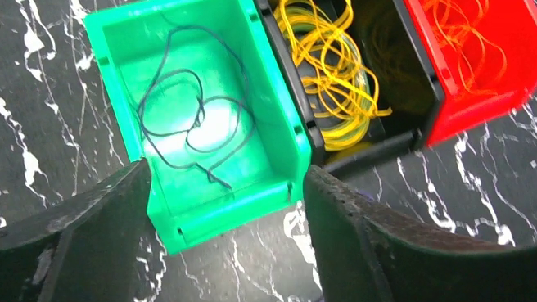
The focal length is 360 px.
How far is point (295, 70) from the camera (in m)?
0.258
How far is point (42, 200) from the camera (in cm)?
29.2
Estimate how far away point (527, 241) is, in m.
0.355
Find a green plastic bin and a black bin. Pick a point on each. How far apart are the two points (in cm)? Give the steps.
Green plastic bin: at (198, 208), depth ≈ 29.3 cm
Black bin: at (384, 33), depth ≈ 30.4 cm
Difference across the image ≈ 21.8 cm
Depth difference = 30.4 - 29.3 = 1.1 cm
Distance = √(difference across the image² + depth difference²) = √(21.8² + 1.1²) = 21.8 cm
